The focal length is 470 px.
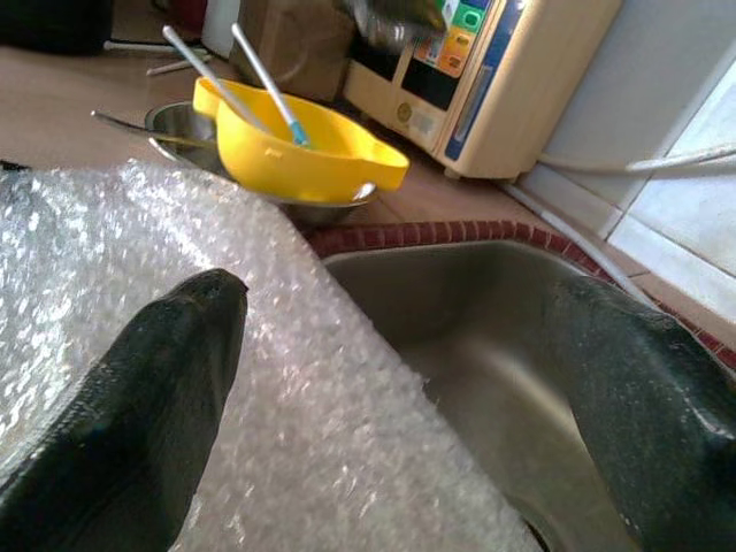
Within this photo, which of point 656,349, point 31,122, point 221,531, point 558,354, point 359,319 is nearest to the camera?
point 656,349

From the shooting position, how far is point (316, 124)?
35.3 centimetres

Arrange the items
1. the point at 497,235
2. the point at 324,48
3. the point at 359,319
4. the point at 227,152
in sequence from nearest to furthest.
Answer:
the point at 359,319, the point at 227,152, the point at 497,235, the point at 324,48

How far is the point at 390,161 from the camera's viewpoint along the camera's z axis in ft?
1.05

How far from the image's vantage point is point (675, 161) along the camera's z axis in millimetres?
443

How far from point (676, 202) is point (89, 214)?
50.3 cm

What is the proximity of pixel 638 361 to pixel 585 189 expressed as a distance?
511 mm

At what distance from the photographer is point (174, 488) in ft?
0.22

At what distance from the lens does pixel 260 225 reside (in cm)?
23.4

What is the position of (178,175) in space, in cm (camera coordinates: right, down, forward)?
(-10.1, -4.9, 24.4)

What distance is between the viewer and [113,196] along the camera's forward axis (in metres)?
0.22

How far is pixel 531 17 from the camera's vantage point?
38.7 cm

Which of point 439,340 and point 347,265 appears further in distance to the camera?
point 439,340

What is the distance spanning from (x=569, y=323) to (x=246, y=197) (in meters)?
0.20

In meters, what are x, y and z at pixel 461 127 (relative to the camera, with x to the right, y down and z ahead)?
(0.092, -0.136, 0.447)

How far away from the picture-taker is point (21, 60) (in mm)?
399

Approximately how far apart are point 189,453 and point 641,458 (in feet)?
0.23

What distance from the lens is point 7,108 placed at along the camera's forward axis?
31.8 centimetres

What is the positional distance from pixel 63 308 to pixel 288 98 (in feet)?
0.79

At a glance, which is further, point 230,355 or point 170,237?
point 170,237

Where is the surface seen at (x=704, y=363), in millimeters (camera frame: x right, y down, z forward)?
(46, 13, 62)

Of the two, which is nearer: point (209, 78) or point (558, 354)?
point (558, 354)

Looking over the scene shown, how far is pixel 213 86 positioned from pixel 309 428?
25.7 cm
